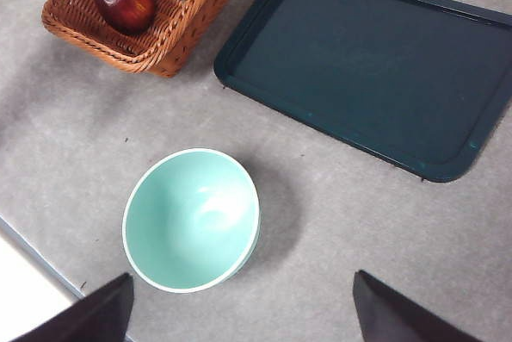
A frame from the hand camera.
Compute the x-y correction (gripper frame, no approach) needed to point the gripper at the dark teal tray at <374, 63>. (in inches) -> Move 4.8 inches to the right and 2.0 inches up.
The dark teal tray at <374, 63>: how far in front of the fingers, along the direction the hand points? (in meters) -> That'd be 0.278 meters.
